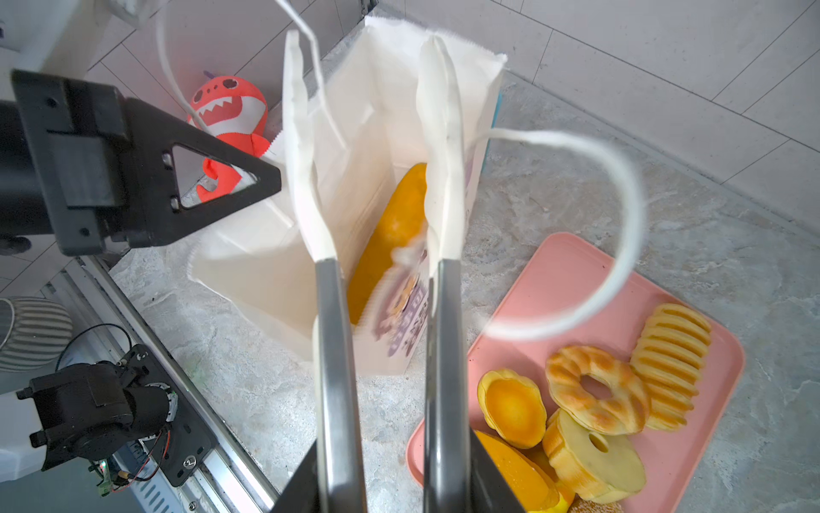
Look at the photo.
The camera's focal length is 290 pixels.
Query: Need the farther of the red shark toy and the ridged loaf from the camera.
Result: The red shark toy.
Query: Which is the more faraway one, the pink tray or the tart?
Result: The pink tray.
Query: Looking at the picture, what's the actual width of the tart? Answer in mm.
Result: Around 69 mm.
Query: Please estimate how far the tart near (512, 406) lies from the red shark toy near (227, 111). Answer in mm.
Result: Around 563 mm.
